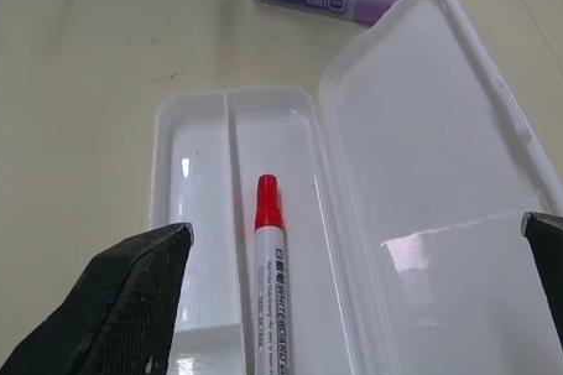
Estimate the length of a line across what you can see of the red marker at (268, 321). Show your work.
Actual size ≈ 1.3 cm
Edges: (256, 321), (287, 321)
Size in the image = 287 − 256 = 31 px
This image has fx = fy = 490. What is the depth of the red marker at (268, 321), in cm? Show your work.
Distance from the camera = focal length × actual size / size in the image = 490 × 1.3 / 31 = 20.5 cm
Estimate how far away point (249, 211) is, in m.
0.250
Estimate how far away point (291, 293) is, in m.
0.226
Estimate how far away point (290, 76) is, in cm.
30.9
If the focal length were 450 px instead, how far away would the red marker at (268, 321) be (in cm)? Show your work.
Distance from the camera = focal length × actual size / size in the image = 450 × 1.3 / 31 = 18.9 cm
